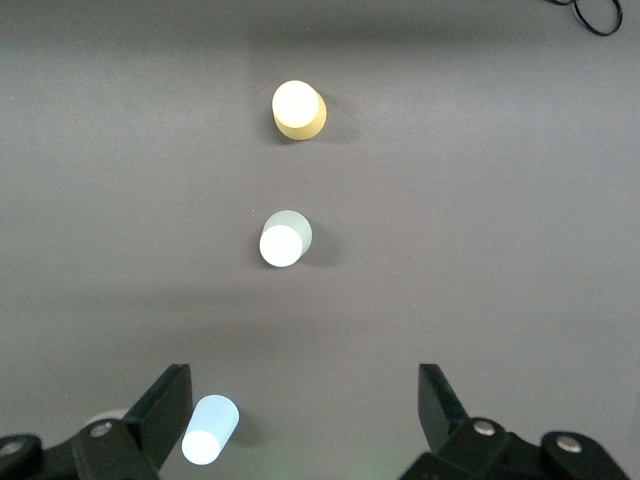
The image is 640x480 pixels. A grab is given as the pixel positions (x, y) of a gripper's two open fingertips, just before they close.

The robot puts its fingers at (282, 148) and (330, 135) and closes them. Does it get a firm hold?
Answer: No

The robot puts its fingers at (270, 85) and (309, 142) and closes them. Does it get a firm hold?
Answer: Yes

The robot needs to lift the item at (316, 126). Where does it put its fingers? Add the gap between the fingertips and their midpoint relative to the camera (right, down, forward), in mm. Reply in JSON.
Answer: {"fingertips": [[273, 126], [326, 96]], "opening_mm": 79, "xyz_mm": [-30, -170, 505]}

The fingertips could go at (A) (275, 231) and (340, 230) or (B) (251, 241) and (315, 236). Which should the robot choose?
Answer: B

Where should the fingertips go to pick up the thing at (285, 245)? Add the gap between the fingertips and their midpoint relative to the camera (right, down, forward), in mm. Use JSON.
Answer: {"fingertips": [[261, 223], [310, 252]], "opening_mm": 78, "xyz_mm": [-50, -4, 534]}

